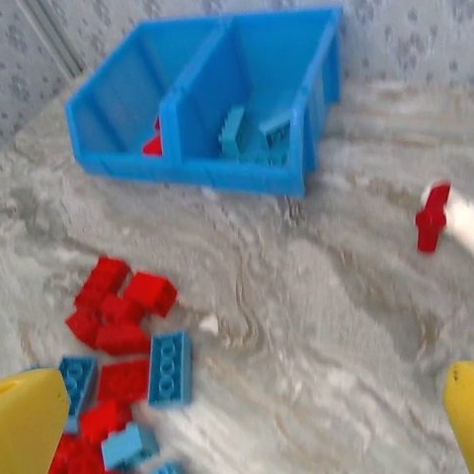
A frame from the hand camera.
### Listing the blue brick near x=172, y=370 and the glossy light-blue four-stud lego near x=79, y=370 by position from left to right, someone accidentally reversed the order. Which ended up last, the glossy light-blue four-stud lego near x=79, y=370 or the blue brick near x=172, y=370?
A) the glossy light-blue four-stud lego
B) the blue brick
A

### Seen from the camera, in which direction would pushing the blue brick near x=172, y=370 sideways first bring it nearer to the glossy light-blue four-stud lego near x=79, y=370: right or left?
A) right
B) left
B

